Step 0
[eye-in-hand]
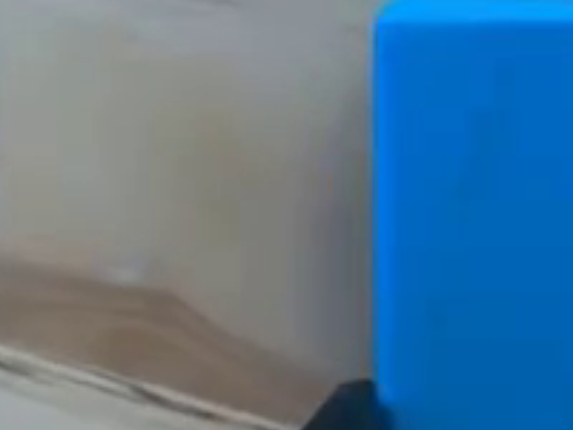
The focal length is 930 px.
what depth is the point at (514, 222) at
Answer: Roughly 81 mm
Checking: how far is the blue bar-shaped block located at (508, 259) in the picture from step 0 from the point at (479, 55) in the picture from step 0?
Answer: Roughly 18 mm
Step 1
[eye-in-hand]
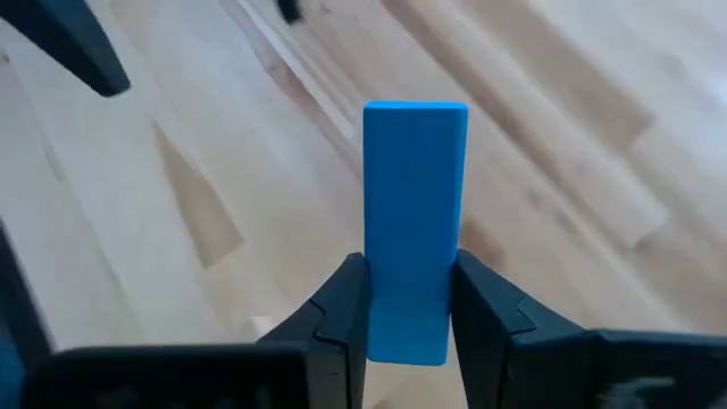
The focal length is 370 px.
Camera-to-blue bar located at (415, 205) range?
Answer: Roughly 92 mm
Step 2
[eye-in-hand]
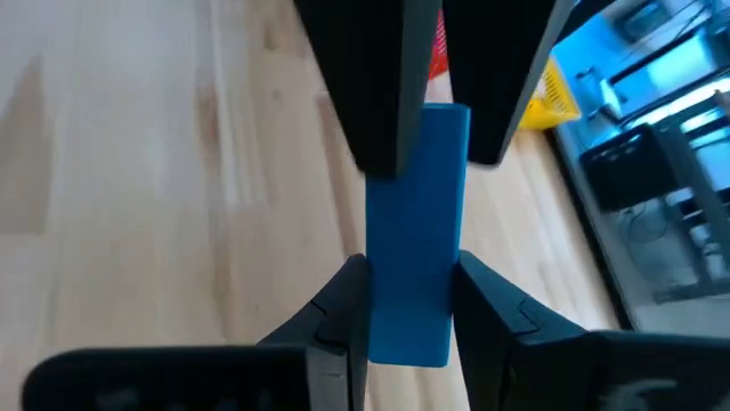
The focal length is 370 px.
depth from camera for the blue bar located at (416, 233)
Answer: Roughly 94 mm
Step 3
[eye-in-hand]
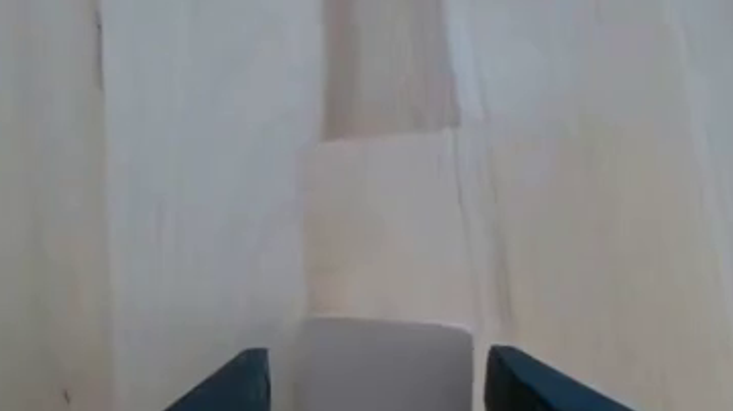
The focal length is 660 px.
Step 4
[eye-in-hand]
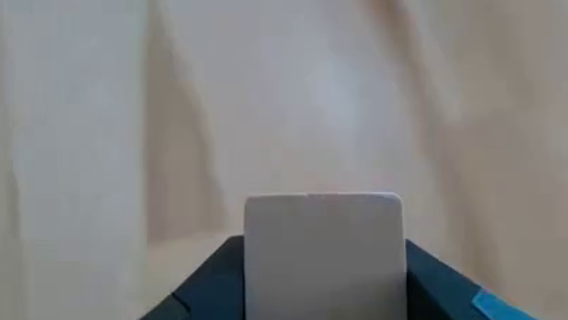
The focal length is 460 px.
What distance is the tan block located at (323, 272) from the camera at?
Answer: Roughly 83 mm
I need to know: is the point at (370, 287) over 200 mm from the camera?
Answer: Nope
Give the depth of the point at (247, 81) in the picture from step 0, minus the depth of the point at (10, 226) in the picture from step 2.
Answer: -95 mm
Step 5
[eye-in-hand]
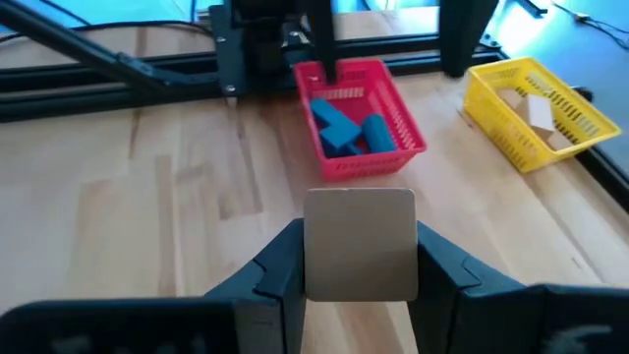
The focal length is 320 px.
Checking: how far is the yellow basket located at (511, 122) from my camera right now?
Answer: Roughly 380 mm
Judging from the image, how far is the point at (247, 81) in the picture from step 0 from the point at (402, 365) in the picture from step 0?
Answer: Roughly 31 mm
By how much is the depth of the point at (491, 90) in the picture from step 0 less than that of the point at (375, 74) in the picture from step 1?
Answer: 187 mm
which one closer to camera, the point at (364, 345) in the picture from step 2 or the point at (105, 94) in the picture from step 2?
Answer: The point at (364, 345) in the picture from step 2
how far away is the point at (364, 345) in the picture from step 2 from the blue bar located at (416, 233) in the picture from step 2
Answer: Roughly 30 mm
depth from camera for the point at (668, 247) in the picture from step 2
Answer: Roughly 2714 mm
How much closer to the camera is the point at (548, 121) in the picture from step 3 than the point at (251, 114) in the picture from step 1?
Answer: 117 mm
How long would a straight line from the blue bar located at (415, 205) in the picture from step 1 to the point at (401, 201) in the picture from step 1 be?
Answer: Roughly 3 mm
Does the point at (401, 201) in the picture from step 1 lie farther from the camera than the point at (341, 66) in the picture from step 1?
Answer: Nope
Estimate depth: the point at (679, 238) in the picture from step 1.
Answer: Roughly 218 mm
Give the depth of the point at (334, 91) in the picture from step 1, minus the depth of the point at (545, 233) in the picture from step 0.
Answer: 183 mm
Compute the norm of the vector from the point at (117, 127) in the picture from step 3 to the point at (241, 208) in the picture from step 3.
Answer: Roughly 34 mm
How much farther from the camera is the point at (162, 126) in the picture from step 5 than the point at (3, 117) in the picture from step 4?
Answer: 197 mm
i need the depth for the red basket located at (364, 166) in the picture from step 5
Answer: Roughly 340 mm
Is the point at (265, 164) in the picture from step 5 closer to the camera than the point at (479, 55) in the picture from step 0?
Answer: Nope
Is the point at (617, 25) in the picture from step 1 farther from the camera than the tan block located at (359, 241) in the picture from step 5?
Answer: Yep
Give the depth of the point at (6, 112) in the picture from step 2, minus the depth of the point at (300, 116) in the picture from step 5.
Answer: -208 mm
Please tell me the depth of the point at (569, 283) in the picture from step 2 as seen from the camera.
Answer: Roughly 469 mm
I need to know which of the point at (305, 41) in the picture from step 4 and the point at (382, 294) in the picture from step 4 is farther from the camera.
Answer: The point at (305, 41) in the picture from step 4
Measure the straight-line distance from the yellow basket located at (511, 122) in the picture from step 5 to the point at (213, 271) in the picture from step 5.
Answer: Roughly 371 mm
